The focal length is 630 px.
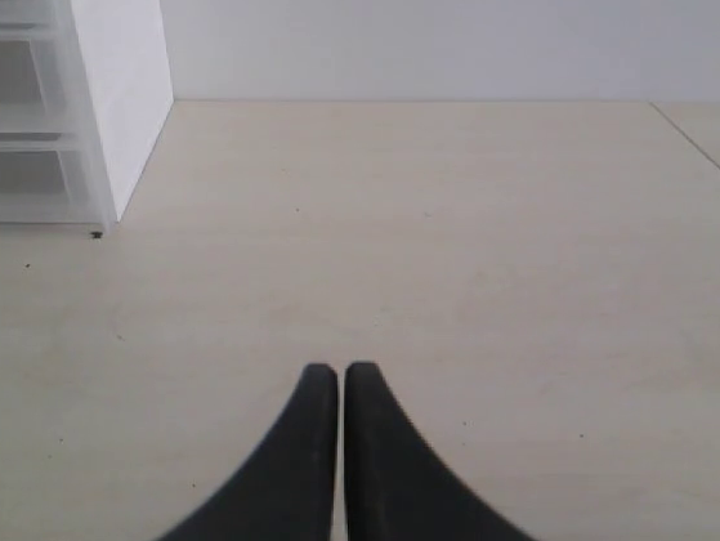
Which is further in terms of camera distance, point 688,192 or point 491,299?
point 688,192

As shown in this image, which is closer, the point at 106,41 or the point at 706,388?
the point at 706,388

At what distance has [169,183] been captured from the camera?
0.523 meters

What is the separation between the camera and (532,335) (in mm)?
392

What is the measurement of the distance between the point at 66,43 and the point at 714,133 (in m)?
0.577

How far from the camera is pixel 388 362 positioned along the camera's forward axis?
370 mm

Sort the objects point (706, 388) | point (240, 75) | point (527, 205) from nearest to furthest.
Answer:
point (706, 388) < point (527, 205) < point (240, 75)

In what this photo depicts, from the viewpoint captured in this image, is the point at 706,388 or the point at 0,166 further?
the point at 0,166

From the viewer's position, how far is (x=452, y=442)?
32.8 centimetres

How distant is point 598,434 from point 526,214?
0.686 ft

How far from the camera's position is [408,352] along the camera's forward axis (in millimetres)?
377

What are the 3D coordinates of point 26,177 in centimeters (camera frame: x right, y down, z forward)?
(-23.5, -6.6, 44.5)

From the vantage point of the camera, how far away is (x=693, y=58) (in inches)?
25.52

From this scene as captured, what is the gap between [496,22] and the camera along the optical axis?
61.5cm

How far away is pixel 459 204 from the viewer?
1.673ft

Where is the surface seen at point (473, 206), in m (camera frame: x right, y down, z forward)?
(0.091, -0.051, 0.507)

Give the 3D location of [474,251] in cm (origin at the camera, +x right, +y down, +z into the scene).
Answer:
(8.3, -1.4, 45.8)

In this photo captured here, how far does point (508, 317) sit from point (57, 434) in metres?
0.263

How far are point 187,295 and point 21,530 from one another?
0.538ft

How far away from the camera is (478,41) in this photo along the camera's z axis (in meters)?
0.627

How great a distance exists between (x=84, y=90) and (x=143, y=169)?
0.134 m

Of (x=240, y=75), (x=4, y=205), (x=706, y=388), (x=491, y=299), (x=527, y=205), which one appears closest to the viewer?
(x=706, y=388)

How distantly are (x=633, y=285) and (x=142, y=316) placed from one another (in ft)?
1.052
